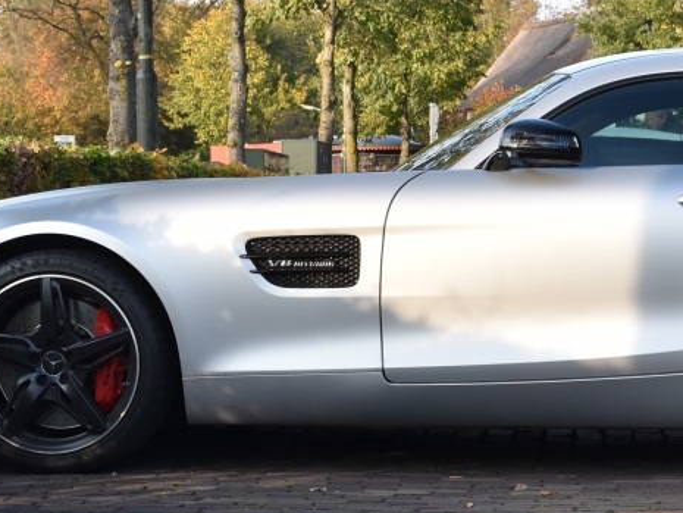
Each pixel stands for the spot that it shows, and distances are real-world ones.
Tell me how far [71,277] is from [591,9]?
57.4 m

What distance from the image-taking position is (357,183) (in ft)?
19.8

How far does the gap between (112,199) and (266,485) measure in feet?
3.82

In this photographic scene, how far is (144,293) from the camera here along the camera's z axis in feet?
19.8

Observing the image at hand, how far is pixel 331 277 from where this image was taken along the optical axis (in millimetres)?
5851

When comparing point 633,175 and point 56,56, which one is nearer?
point 633,175

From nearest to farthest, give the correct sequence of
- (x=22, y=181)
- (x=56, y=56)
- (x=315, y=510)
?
1. (x=315, y=510)
2. (x=22, y=181)
3. (x=56, y=56)

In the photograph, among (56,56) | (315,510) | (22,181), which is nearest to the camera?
(315,510)

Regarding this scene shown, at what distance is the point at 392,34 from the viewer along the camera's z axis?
40.2m

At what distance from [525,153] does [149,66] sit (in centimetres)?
1382

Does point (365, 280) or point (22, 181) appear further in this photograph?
point (22, 181)

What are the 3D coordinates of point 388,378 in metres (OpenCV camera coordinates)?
(0.16, 0.41, 5.78)

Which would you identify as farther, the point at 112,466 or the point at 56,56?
the point at 56,56

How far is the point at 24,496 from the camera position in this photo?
573 centimetres

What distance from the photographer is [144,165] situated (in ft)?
49.4

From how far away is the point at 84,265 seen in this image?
6.03 metres

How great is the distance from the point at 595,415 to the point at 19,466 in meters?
2.02

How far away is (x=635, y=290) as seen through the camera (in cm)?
565

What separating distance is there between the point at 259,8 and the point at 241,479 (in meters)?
39.3

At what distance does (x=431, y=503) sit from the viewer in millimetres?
5457

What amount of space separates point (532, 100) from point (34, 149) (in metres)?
5.38

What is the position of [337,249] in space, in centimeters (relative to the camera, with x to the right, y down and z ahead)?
(-1, -2, 585)

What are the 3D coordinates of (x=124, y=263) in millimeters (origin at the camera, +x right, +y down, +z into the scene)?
(-748, 26, 6061)
